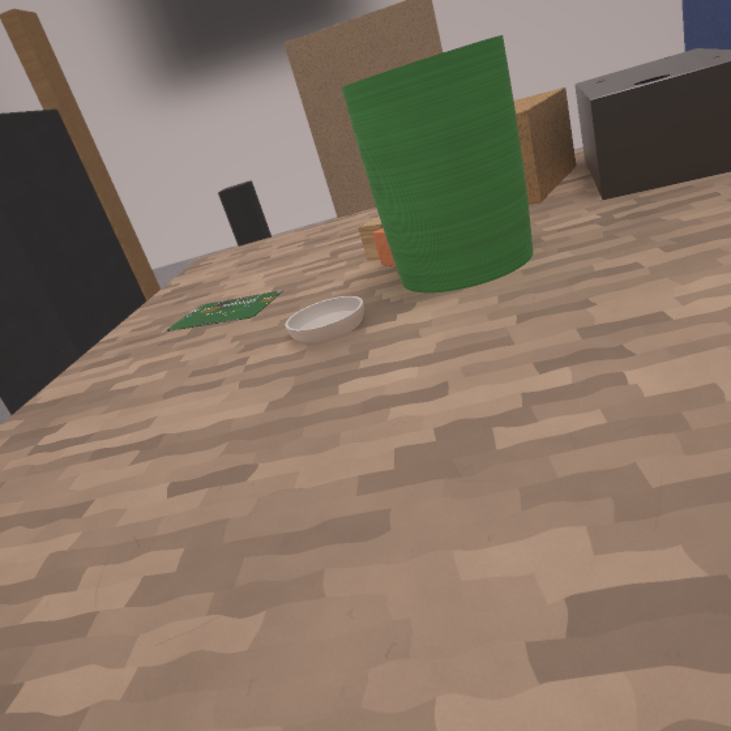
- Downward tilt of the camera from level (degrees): 23
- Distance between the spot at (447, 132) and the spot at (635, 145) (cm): 18.9
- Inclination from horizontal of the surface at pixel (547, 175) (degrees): 90
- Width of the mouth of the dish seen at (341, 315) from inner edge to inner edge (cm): 4.7
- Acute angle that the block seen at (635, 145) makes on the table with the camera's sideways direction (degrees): 75
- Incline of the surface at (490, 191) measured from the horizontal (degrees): 88
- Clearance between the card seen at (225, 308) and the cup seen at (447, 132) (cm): 11.1
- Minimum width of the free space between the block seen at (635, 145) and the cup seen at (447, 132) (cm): 8.8
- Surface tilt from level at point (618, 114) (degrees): 90
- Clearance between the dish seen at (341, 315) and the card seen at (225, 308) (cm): 7.1
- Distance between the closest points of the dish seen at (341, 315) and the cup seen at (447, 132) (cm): 3.7
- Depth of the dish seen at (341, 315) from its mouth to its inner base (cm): 0.9
